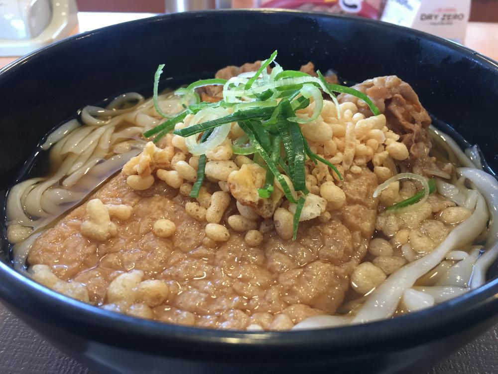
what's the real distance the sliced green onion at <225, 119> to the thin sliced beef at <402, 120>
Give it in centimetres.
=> 6.5 cm
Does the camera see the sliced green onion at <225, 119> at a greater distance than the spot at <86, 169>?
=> no
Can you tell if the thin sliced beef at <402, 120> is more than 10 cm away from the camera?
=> yes
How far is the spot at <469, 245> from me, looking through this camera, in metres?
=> 0.209 m
